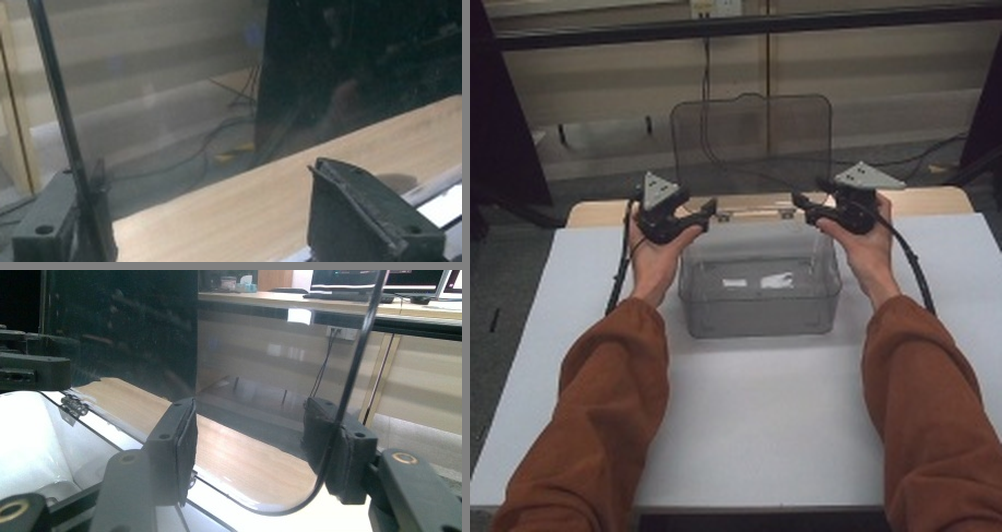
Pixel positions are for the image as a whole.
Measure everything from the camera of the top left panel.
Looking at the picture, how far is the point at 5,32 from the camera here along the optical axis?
1.107 m

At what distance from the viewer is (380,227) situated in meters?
0.078

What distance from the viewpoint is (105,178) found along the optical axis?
8.7cm

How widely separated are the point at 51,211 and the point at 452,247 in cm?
12.9

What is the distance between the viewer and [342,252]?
8.8cm

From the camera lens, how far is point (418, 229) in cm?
7.6

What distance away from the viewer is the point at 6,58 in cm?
113.2

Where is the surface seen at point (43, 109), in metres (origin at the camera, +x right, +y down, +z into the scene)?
(-0.583, -0.070, 1.273)

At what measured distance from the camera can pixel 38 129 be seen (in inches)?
51.27

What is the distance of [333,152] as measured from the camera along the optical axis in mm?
150

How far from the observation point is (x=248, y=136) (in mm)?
118

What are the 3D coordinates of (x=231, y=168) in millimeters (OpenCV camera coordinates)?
(0, 10, 115)

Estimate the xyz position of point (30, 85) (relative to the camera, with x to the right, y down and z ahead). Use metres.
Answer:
(-0.596, -0.137, 1.211)
